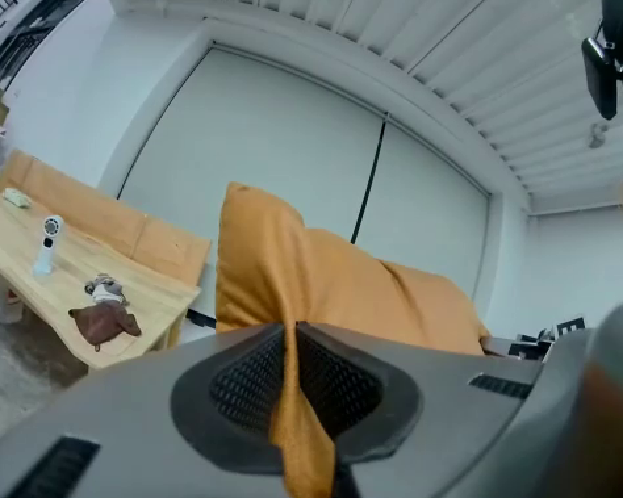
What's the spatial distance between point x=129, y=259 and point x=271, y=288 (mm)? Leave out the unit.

1188

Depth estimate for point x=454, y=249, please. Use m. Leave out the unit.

1.858

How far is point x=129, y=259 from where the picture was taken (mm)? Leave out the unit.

822

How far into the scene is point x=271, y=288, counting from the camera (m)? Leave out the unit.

0.113

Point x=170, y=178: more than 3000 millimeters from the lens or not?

no

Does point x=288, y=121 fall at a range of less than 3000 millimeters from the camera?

yes

